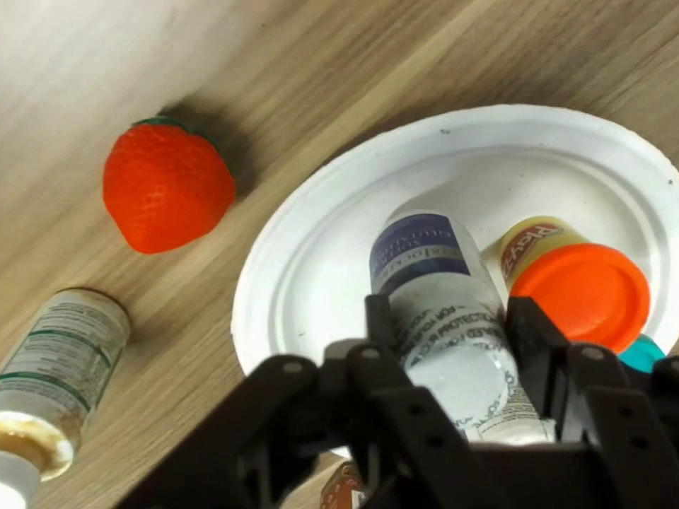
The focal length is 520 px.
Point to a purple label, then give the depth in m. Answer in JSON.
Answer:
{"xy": [421, 247], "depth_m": 0.186}

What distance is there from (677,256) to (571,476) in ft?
0.593

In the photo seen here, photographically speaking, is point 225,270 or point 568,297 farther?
point 225,270

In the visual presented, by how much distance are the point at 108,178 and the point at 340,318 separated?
0.122m

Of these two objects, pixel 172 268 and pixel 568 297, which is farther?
pixel 172 268

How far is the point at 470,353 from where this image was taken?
14.5cm

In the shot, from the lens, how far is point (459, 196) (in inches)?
8.70

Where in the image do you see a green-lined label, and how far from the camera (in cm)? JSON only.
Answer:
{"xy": [53, 360], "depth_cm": 21.0}

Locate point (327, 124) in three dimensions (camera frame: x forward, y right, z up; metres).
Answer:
(0.208, -0.005, 0.052)

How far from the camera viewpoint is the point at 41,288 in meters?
0.249

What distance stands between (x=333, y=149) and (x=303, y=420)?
0.129m

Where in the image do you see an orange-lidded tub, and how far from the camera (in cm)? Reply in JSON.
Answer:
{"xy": [580, 293], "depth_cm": 18.3}

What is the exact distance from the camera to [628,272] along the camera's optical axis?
178 mm

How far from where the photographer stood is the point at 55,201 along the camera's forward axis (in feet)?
0.735

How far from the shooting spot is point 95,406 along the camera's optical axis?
218mm

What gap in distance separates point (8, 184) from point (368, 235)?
0.496ft

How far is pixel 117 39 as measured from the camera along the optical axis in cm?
19.0

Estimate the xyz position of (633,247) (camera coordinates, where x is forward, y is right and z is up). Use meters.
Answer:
(0.229, 0.132, 0.003)

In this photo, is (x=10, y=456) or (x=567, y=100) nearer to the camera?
(x=10, y=456)

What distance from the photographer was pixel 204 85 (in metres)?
0.199
